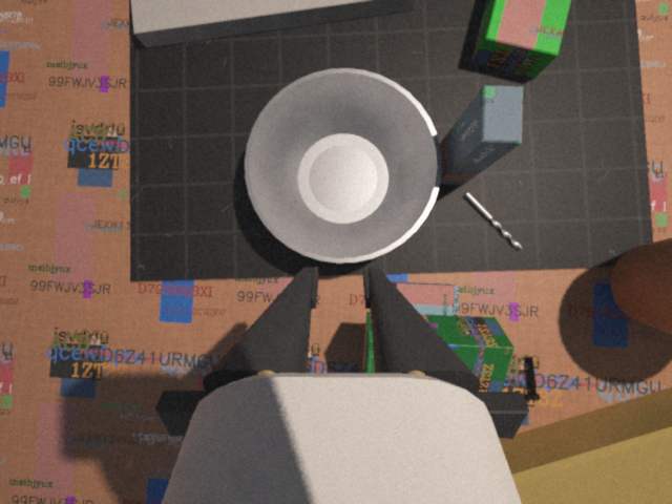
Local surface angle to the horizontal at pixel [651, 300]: 81°
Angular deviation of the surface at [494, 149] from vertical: 0°
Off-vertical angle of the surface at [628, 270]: 9°
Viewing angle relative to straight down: 3°
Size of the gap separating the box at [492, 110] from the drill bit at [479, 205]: 0.6 cm
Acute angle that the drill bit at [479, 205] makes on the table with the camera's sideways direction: 47°
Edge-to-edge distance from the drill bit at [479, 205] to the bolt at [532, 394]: 7.8 cm
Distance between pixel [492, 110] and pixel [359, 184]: 10.8 cm
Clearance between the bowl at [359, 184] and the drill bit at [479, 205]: 4.1 cm
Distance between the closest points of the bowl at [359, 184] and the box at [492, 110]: 0.7 cm
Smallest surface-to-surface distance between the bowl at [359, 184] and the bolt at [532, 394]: 13.0 cm
